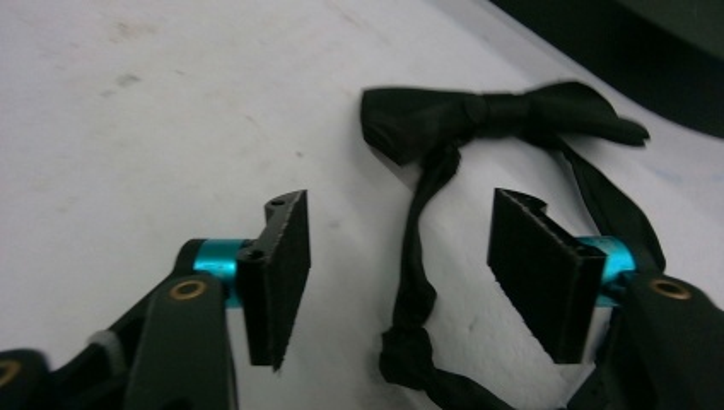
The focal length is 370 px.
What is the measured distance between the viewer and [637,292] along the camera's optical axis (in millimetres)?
62

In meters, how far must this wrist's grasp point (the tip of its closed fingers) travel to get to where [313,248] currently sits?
0.03

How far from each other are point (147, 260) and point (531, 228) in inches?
4.52

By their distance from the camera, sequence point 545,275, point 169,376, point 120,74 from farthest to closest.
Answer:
point 120,74 → point 545,275 → point 169,376

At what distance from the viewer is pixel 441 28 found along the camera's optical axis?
175 millimetres

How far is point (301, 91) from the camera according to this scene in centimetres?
15.5

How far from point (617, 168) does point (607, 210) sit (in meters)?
0.03

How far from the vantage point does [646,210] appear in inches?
5.31

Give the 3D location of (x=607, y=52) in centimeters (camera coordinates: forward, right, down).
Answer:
(15.4, 10.3, -6.4)

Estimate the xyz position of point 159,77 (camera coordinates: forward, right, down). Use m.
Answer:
(0.156, -0.085, -0.053)

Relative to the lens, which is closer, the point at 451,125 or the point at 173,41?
the point at 451,125

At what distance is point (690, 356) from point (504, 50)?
0.15 metres

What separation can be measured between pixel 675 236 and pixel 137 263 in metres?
0.18

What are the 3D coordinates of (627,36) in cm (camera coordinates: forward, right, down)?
(14.5, 10.5, -6.6)

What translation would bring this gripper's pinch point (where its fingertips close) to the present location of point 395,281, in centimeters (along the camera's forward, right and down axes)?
(0.8, 0.2, 1.8)

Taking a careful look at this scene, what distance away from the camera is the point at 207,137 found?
0.468 ft

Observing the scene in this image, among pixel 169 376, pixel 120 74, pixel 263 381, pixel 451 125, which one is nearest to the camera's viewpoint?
pixel 169 376

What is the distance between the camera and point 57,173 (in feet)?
0.44

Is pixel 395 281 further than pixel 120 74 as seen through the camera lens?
No

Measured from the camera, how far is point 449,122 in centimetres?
13.0

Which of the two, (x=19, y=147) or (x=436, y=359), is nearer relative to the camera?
(x=436, y=359)

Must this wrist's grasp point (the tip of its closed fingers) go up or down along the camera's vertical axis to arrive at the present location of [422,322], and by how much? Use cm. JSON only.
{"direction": "down", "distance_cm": 2.8}

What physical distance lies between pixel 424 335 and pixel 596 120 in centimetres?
10.0

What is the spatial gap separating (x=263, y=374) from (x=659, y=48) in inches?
7.12

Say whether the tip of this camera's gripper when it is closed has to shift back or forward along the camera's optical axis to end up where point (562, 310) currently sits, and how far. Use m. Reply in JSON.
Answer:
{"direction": "back", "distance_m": 0.043}

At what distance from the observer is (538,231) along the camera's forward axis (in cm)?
7.6

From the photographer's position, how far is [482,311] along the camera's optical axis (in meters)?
0.12
